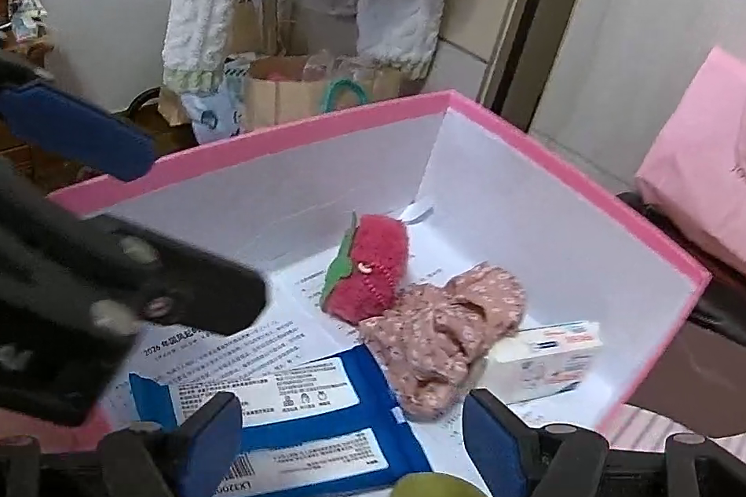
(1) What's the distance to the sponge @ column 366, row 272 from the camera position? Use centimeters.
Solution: Approx. 32.6 cm.
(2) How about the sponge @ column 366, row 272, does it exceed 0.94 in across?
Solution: Yes.
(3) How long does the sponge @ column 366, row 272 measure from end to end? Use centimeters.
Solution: Approx. 6.4 cm.
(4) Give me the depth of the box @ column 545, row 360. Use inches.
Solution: Approx. 12.2 in.
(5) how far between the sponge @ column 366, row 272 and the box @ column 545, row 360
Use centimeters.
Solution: Approx. 11.2 cm.
